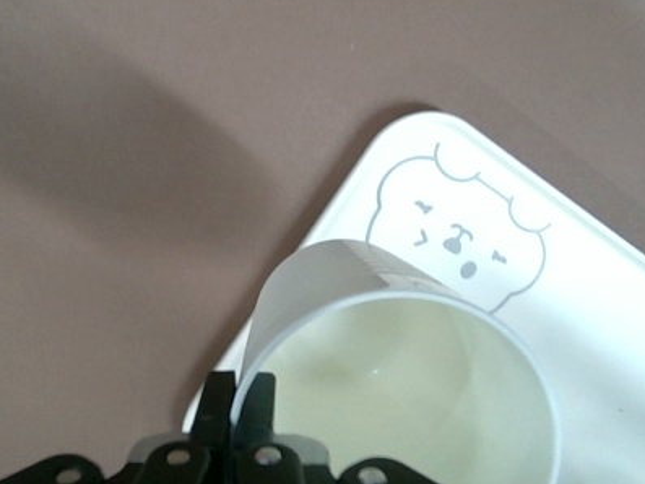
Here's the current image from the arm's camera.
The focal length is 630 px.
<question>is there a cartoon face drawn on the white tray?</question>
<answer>Yes, there is.</answer>
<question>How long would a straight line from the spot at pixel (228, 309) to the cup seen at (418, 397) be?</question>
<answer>13.0cm.</answer>
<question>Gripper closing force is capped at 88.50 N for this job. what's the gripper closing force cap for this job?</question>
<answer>The closing force is capped at 88.50 N.</answer>
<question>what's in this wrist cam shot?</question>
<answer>A black gripper is at the rim of a translucent cup, above a white tray with a cartoon animal face on a brownish surface.</answer>
